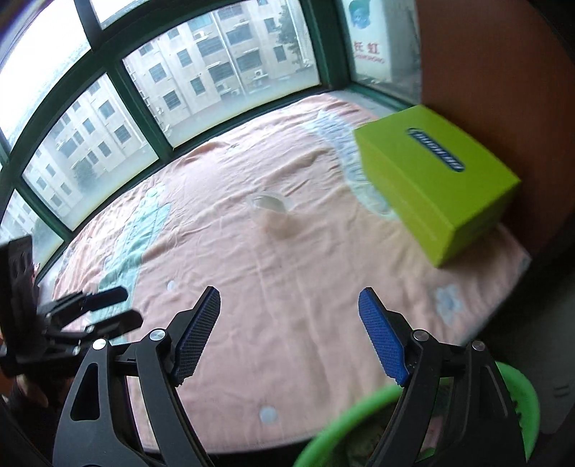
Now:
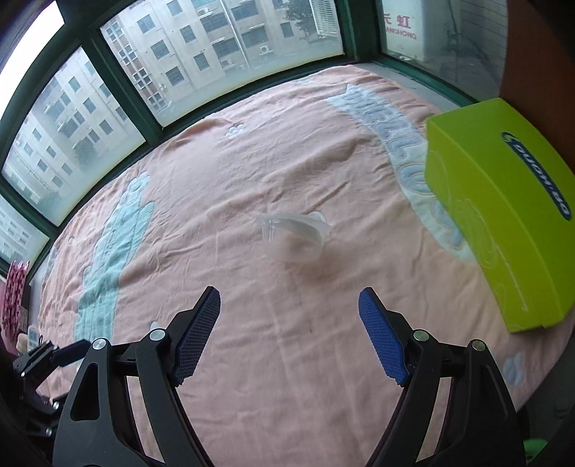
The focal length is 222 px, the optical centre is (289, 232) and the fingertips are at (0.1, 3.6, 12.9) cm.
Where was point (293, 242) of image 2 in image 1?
[270, 216]
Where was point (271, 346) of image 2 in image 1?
[254, 279]
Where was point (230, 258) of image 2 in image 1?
[229, 231]
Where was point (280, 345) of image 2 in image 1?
[260, 277]
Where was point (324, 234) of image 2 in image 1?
[290, 209]
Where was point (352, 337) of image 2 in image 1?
[308, 268]
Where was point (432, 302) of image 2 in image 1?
[364, 245]
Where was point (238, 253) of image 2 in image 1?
[235, 227]
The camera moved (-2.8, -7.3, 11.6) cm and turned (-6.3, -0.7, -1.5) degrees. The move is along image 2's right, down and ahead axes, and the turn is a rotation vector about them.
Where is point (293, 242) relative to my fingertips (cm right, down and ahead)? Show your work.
Match in image 1: (270, 216)
Lens distortion: small
Without the rotation = (270, 216) rotated by (6.3, 0.7, 1.5) degrees = (273, 191)
Shift in y = 191 − 242 = -51 px
Pixels from centre = 191 − 232 = -41 px
Depth = (focal length × move down − pixels from centre × move ahead) / shift = (222 × (-7.3) − (-41) × 11.6) / (-51) = (-1620.6 − (-475.6)) / (-51) = -1145 / (-51) = 22.5 cm
Right of the camera = (x − centre x) × depth / focal length = (293 − 289) × 22.5 / 222 = 0.4 cm
Down from the camera = (y − centre y) × depth / focal length = (242 − 232) × 22.5 / 222 = 1.0 cm
Offset = (right, down, depth) − fingertips = (0.4, 1.0, 22.5) − (0.1, 3.6, 12.9) = (0.3, -2.6, 9.6) cm
Between the fingers? no
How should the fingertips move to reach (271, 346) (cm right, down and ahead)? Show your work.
Match in image 1: (254, 279)
Lens distortion: too large to triangulate
Estimated depth ≈ 18.1 cm
Right of the camera ≈ -1.6 cm
Down from the camera ≈ 10.3 cm
Offset = (right, down, depth) − fingertips = (-1.6, 10.3, 18.1) − (0.1, 3.6, 12.9) = (-1.7, 6.7, 5.2) cm
Between the fingers? no
